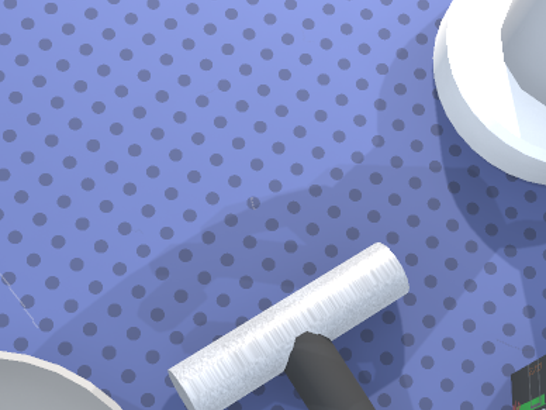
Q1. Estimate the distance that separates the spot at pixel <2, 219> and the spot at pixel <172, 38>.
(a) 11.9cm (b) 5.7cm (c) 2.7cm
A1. a

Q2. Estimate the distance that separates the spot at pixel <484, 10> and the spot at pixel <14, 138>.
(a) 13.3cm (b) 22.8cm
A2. b

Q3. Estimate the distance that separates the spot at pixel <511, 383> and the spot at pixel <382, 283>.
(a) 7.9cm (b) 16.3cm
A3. a

